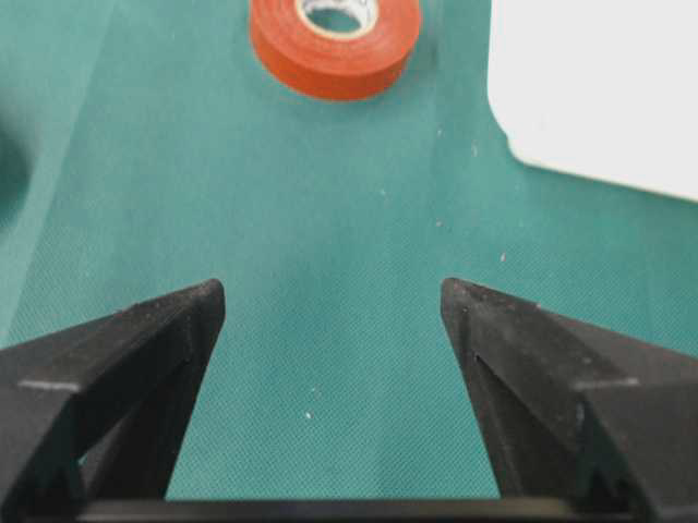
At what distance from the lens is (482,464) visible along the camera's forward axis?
0.834ft

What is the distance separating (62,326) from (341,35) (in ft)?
0.53

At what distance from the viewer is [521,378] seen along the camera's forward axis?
11.2 cm

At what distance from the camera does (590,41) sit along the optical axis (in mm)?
346

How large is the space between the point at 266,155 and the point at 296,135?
16 mm

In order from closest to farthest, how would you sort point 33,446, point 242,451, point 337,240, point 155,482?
1. point 33,446
2. point 155,482
3. point 242,451
4. point 337,240

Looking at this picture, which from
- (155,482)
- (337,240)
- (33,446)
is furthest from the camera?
(337,240)

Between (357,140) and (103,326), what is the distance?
0.20 metres

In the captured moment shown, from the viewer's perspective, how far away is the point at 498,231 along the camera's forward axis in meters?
0.29

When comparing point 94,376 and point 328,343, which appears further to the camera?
point 328,343

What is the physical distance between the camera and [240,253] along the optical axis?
0.883ft

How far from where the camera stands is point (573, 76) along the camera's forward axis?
33.5 cm

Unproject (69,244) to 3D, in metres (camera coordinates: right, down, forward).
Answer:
(-0.100, -0.010, 0.258)

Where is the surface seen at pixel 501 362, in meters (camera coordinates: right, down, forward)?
(0.027, 0.016, 0.122)

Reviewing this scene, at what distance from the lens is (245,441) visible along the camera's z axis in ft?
0.79

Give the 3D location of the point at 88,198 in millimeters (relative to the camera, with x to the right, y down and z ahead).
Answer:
(-96, -27, 266)

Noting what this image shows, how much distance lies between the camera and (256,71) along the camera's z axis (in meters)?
0.30

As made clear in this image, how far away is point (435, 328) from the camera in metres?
0.27

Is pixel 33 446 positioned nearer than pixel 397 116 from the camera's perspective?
Yes

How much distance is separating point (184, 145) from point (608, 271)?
0.18 meters

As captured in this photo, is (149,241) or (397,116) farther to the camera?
(397,116)

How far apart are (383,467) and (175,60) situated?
187 millimetres

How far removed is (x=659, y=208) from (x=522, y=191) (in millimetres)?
64
